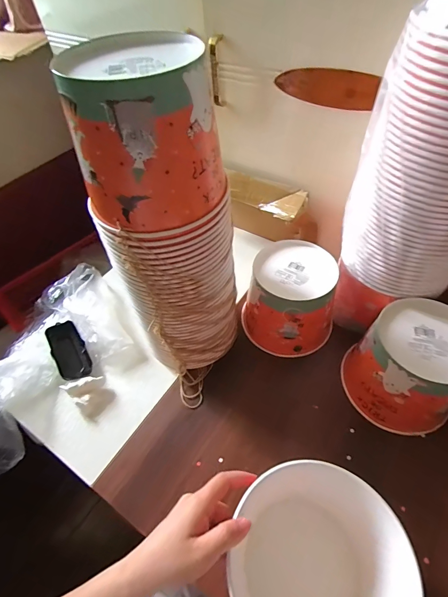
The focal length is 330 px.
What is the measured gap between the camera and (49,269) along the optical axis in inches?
42.37

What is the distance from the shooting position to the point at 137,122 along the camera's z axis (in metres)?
0.27

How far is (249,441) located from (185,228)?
0.33 m

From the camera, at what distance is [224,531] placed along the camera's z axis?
0.29m

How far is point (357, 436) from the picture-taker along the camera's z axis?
484mm

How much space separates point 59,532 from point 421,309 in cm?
133.9

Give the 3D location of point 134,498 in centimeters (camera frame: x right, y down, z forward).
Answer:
(-12.1, 27.1, 44.7)

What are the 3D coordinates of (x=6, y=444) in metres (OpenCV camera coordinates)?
(-0.380, 0.254, 0.577)

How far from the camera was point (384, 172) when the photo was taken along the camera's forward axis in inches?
15.01

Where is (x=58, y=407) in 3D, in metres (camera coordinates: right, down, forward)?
(-0.268, 0.177, 0.534)

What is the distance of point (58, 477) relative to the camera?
1171 mm

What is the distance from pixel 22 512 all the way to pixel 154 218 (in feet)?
4.11

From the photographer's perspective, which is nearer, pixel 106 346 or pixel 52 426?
pixel 52 426

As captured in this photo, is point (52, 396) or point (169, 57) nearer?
point (169, 57)

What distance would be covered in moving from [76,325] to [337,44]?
2.802ft

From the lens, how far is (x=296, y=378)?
21.22 inches

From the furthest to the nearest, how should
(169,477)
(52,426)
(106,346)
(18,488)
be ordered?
1. (18,488)
2. (106,346)
3. (52,426)
4. (169,477)

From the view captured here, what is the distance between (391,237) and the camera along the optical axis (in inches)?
16.19

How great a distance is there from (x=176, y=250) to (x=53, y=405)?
365mm

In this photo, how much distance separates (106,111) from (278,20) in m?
0.68

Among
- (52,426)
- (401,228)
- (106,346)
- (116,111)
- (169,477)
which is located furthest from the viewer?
(106,346)

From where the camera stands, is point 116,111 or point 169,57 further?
point 169,57

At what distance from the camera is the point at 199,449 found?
1.586 ft
